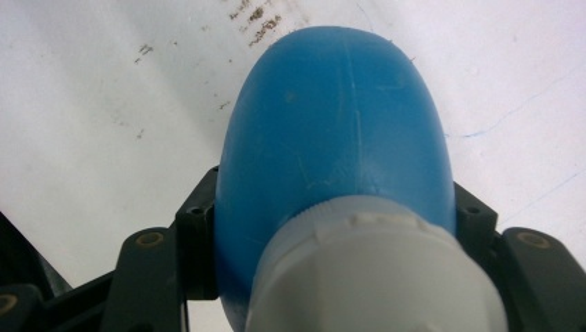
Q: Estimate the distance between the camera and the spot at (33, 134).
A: Close to 21.4 centimeters.
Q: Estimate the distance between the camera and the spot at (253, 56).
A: Close to 20.9 centimeters.
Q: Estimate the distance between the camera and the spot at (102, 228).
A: Close to 22.8 centimeters.
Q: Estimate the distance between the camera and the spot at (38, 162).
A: Close to 21.8 centimeters.
